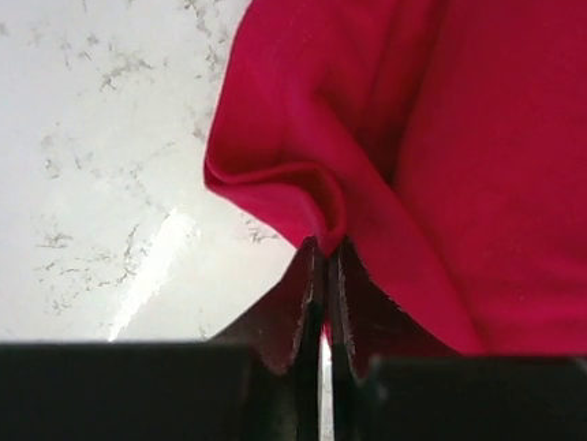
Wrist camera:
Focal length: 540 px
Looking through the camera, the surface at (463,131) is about 14.0 cm away.
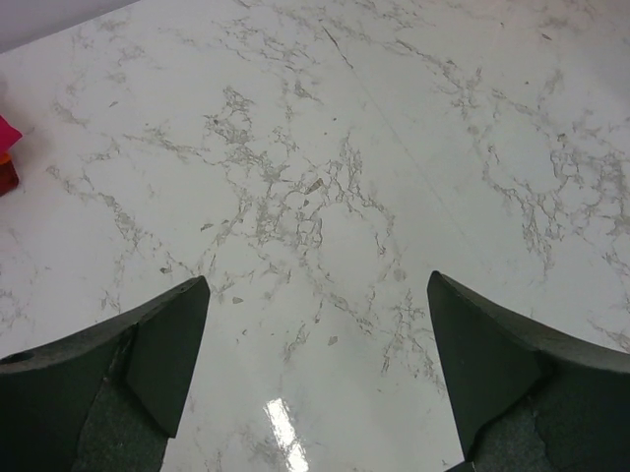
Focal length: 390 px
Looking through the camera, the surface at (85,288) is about 40.8 cm away.
